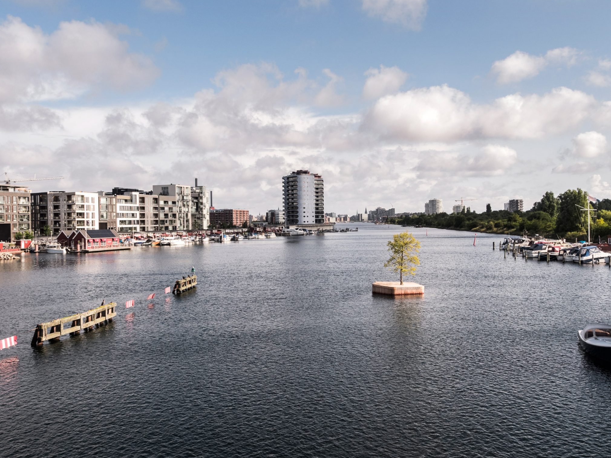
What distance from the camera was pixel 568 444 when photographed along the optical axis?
2725 cm

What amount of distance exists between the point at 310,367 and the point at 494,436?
15.3m

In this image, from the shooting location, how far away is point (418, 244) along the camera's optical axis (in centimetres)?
7739

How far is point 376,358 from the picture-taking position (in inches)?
1654

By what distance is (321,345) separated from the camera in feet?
151

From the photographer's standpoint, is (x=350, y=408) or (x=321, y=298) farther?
(x=321, y=298)

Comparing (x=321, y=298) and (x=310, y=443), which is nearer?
(x=310, y=443)

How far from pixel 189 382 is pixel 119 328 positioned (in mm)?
21823

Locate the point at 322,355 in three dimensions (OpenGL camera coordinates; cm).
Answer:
(145, -1082, -4277)

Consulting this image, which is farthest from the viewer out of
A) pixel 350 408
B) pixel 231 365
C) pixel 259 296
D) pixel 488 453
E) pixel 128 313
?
pixel 259 296

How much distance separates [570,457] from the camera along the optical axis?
25920mm

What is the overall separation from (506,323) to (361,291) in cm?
2632

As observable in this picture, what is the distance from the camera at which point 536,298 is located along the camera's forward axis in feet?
232

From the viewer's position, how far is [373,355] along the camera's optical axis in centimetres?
4259

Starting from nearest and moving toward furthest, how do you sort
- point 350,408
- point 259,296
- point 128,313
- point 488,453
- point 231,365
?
point 488,453, point 350,408, point 231,365, point 128,313, point 259,296

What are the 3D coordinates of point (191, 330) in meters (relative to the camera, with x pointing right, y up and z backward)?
(-12.08, -10.81, -52.64)

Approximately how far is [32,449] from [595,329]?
43.0 meters

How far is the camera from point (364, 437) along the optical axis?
2787 cm

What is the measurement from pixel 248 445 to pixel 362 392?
33.0 feet

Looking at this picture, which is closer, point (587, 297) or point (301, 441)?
point (301, 441)

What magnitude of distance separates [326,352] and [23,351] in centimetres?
2726

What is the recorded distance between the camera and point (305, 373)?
38.0 metres

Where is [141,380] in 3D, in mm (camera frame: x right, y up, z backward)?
(-12148, -11240, -36601)
